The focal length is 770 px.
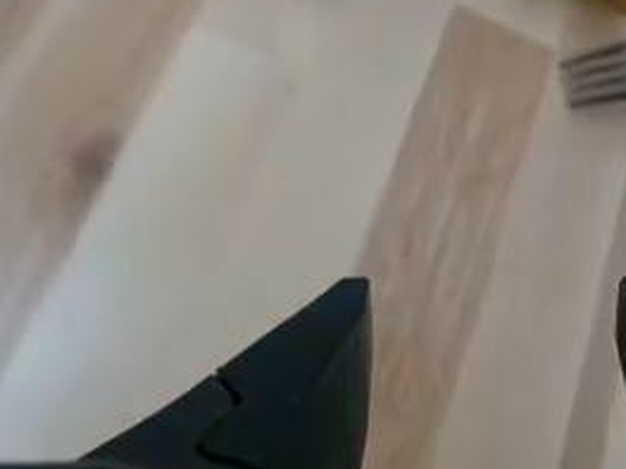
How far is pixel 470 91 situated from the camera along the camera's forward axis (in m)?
0.29

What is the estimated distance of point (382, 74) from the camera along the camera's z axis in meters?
0.29

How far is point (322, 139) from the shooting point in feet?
0.92

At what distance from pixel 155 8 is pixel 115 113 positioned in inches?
1.71

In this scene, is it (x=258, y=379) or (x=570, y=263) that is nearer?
(x=258, y=379)

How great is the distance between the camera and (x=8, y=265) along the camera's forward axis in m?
0.26

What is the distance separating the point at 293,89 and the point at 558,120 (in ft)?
0.35

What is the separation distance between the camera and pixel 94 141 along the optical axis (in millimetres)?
269

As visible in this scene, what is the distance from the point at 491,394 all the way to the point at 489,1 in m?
0.16

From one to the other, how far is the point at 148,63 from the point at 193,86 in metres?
0.02

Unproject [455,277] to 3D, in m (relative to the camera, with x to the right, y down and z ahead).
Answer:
(0.052, 0.015, 0.274)

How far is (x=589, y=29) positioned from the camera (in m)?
0.31

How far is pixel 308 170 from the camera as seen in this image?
277 millimetres

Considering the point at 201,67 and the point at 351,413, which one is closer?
the point at 351,413

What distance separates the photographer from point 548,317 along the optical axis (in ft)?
0.90

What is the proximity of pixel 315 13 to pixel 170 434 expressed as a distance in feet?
0.82

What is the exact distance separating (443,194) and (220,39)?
100mm

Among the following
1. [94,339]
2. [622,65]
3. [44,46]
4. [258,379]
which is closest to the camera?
[258,379]

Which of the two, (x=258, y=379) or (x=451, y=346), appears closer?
(x=258, y=379)

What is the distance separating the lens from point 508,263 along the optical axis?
0.912ft

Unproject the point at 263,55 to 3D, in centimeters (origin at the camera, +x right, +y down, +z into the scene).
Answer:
(-1.8, -6.6, 28.6)

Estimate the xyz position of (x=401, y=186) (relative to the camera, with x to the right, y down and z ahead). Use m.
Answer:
(0.033, -0.017, 0.280)

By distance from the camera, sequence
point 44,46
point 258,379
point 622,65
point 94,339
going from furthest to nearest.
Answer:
point 622,65, point 44,46, point 94,339, point 258,379
